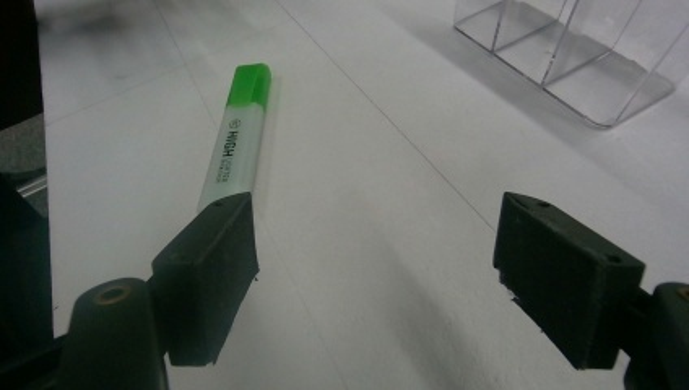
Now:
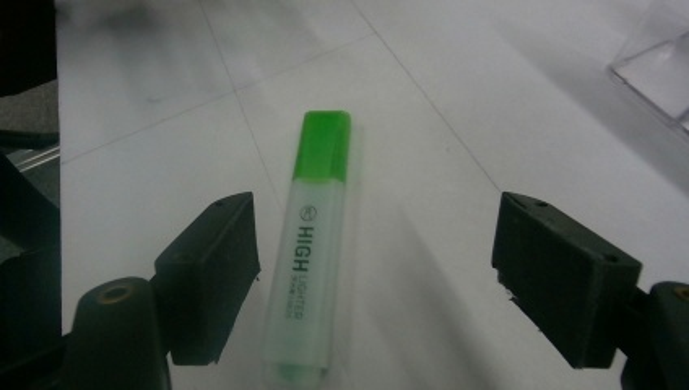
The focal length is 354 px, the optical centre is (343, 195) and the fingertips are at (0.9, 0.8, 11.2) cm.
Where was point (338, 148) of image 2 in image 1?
[259, 85]
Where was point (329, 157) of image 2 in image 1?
[251, 89]
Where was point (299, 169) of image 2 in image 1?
[229, 100]
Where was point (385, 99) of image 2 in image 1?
[298, 59]
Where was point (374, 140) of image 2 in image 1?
[288, 84]
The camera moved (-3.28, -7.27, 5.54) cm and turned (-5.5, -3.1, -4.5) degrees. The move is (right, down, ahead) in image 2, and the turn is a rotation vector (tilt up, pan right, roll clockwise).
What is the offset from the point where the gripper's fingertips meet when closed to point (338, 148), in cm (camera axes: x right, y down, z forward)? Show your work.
In image 1: (259, 85)
Lens distortion: small
With the camera's turn undone = (259, 85) rotated by (5.5, 3.1, 4.5) degrees = (287, 42)
Disparity in y = 42 - 148 = -106 px
Pixels from centre = 42 - 195 = -153 px
Depth = (focal length * move down - pixels from centre * move ahead) / disparity = (354 * (-7.27) - (-153) * 5.54) / (-106) = (-2573.58 - (-847.62)) / (-106) = -1725.96 / (-106) = 16.3 cm
Right of the camera = (x - centre x) * depth / focal length = (338 - 343) * 16.3 / 354 = -0.2 cm
Down from the camera = (y - centre y) * depth / focal length = (148 - 195) * 16.3 / 354 = -2.2 cm
Offset = (right, down, depth) - fingertips = (-0.2, -2.2, 16.3) - (0.9, 0.8, 11.2) = (-1.1, -3.0, 5.1) cm
If I closed now, would that point be between the fingertips? no
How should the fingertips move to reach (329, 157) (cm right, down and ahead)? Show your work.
In image 1: (251, 89)
Lens distortion: small
With the camera's turn undone = (251, 89) rotated by (5.5, 3.1, 4.5) degrees = (278, 46)
Disparity in y = 46 - 157 = -111 px
Pixels from centre = 46 - 195 = -149 px
Depth = (focal length * move down - pixels from centre * move ahead) / disparity = (354 * (-7.27) - (-149) * 5.54) / (-111) = (-2573.58 - (-825.46)) / (-111) = -1748.12 / (-111) = 15.7 cm
Right of the camera = (x - centre x) * depth / focal length = (329 - 343) * 15.7 / 354 = -0.6 cm
Down from the camera = (y - centre y) * depth / focal length = (157 - 195) * 15.7 / 354 = -1.7 cm
Offset = (right, down, depth) - fingertips = (-0.6, -1.7, 15.7) - (0.9, 0.8, 11.2) = (-1.5, -2.5, 4.5) cm
If I closed now, would that point be between the fingertips? no
